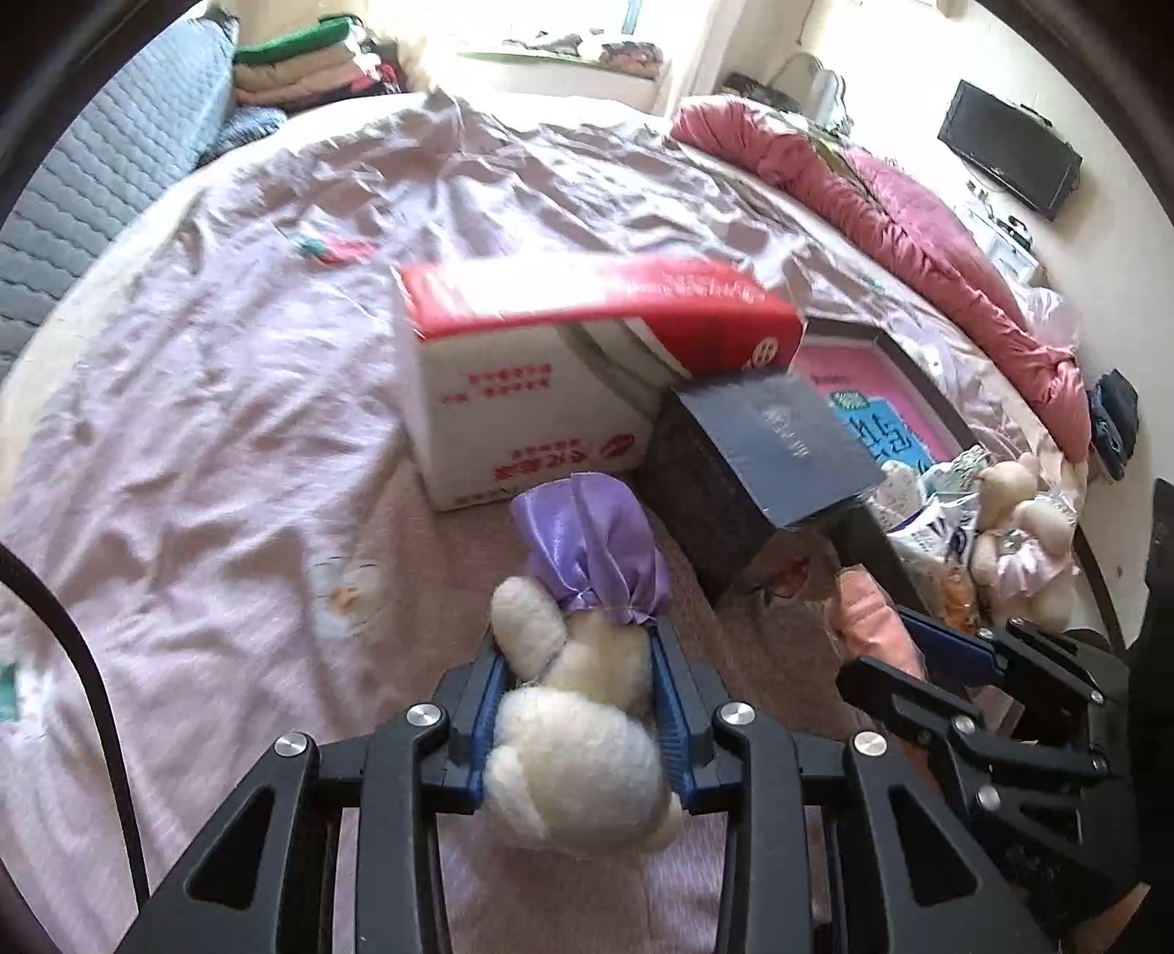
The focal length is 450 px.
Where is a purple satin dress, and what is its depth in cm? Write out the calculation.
Position in the image: (587, 543)
Endpoints: (526, 573), (653, 535)
Size in the image = √((653 - 526)² + (573 - 535)²) = 133 px
Actual size ≈ 3.4 cm
Distance from the camera = focal length · actual size / size in the image = 450 · 3.4 / 133 = 11.5 cm
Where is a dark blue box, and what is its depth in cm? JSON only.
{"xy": [770, 448], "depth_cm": 15.7}
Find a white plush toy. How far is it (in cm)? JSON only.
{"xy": [580, 763], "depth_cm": 7.6}
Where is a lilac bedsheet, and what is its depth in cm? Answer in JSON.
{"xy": [220, 440], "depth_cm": 16.6}
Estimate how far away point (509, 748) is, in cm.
7.8
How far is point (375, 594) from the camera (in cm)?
14.7
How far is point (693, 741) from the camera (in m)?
0.072
